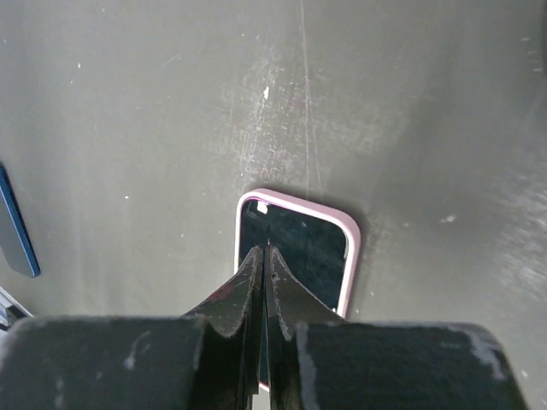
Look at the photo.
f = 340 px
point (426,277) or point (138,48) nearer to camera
Point (426,277)

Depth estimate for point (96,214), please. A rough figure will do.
Roughly 12 inches

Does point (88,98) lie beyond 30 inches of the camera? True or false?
False

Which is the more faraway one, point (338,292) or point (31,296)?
Point (31,296)

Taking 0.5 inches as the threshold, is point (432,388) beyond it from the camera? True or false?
True

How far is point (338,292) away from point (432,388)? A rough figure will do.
Roughly 6 inches

